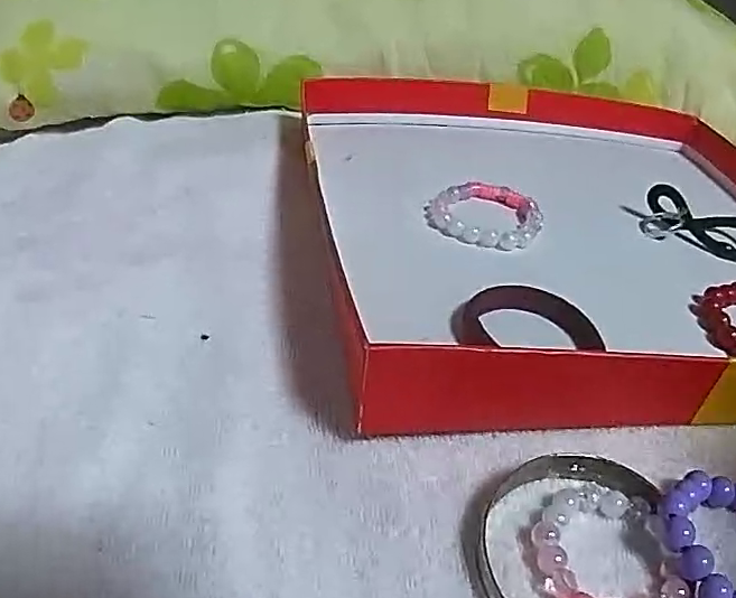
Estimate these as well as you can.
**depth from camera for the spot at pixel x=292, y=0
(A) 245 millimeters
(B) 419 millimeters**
(B) 419 millimeters

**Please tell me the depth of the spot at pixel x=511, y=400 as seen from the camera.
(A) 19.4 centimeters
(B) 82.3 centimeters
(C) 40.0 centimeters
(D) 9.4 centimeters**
(A) 19.4 centimeters

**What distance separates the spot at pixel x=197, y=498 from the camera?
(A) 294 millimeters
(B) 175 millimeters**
(B) 175 millimeters

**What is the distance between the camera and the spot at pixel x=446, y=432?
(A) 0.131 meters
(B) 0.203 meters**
(B) 0.203 meters

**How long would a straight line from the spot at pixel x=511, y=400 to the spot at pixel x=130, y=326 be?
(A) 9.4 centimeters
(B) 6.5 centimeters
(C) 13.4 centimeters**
(C) 13.4 centimeters

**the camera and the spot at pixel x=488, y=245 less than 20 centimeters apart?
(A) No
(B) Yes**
(A) No

